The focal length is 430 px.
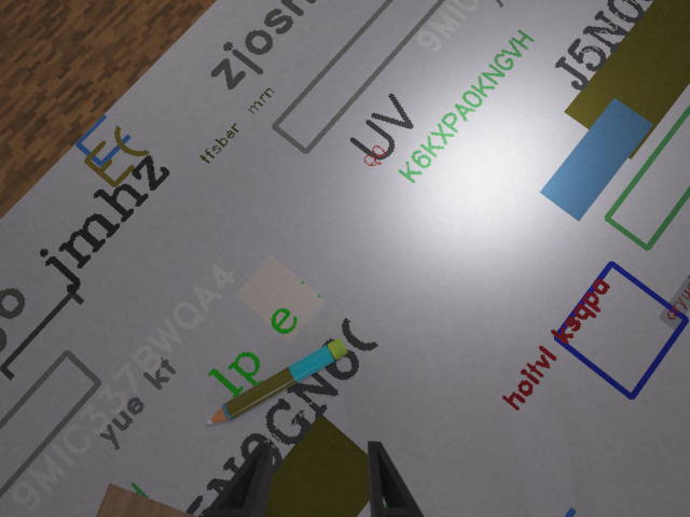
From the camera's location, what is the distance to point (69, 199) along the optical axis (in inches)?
10.53

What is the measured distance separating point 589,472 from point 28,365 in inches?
12.84

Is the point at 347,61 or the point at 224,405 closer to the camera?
the point at 224,405

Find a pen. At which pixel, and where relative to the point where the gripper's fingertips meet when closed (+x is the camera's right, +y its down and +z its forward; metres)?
[279, 381], offset (-0.029, 0.008, 0.108)

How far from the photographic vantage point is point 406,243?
260mm

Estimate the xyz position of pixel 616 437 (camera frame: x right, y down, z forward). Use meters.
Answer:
(0.152, 0.101, 0.239)

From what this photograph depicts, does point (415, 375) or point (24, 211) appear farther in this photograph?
point (24, 211)

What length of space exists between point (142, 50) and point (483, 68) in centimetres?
95.2

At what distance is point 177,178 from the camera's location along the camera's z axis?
0.269 meters

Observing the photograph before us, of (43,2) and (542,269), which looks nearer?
(542,269)

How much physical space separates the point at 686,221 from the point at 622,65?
0.108m

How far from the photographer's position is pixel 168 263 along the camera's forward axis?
26.0 cm

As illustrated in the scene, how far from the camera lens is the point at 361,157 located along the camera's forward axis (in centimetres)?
26.9

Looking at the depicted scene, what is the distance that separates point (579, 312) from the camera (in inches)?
9.88

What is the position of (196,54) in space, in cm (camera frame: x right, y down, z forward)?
(-9.8, -13.6, 28.3)

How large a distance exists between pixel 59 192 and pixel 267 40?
0.543 feet

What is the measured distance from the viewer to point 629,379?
0.244 meters

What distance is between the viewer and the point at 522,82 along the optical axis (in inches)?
10.88
